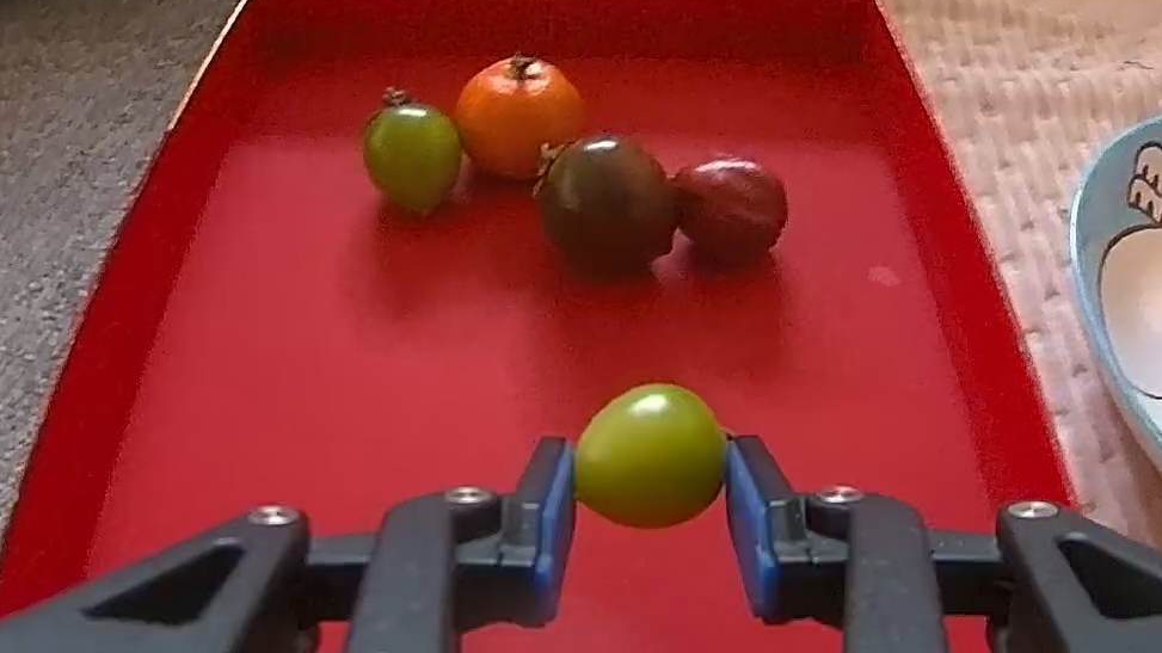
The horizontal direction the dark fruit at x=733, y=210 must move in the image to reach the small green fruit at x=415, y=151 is left.
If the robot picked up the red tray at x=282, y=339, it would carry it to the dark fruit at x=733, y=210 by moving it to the right in the frame.
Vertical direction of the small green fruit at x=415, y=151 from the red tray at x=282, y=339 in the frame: up
